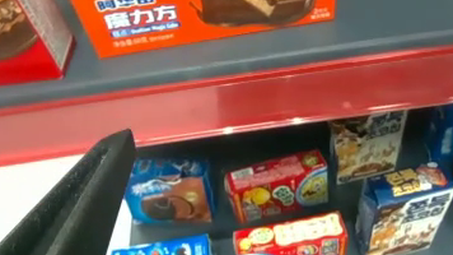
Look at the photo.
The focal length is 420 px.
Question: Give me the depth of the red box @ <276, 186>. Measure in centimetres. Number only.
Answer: 56.4

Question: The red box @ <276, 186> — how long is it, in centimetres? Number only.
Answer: 13.3

